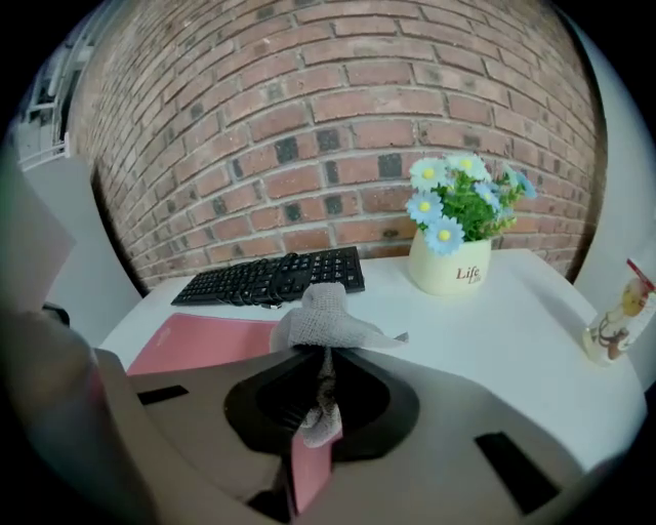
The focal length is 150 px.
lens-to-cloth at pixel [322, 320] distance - 10.2 cm.
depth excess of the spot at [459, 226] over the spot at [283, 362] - 3.9 cm.
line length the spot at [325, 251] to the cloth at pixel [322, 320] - 21.3 cm.
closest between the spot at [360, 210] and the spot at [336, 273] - The spot at [336, 273].
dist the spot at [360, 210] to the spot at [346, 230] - 4.7 cm.
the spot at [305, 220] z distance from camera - 30.7 cm.
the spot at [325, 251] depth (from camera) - 30.5 cm.
